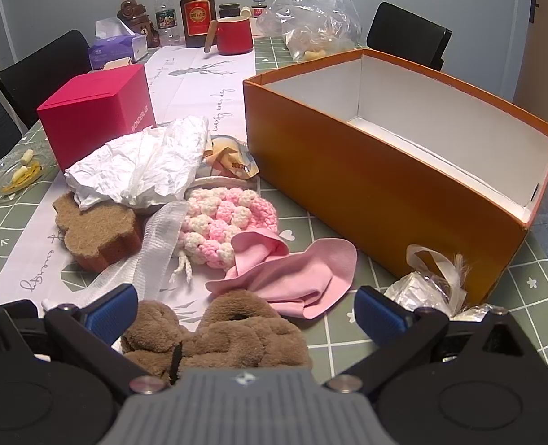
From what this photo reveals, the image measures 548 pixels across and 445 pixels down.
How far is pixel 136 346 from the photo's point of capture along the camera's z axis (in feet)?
0.632

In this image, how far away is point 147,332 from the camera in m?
0.190

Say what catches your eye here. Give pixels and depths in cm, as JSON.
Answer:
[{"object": "red box", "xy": [95, 117], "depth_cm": 33.4}, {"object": "open orange box", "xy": [387, 184], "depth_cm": 24.5}]

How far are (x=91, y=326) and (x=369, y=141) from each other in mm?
217

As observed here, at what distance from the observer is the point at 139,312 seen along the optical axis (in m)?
0.201

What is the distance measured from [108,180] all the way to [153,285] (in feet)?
0.433

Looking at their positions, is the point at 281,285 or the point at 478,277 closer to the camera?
the point at 478,277

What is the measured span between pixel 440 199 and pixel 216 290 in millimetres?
183

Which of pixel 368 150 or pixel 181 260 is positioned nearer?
pixel 368 150

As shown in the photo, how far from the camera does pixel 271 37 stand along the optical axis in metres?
0.903

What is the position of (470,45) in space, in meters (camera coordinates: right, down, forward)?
(0.810, -0.697, 1.050)

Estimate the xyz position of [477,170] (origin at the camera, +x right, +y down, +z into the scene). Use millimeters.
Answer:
(266, -64, 376)

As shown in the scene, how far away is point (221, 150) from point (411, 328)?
0.292 metres

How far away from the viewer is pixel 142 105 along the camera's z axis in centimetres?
40.3

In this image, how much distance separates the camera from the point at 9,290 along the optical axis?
0.886ft

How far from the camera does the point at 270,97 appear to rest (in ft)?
1.001

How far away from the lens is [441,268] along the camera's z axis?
220mm
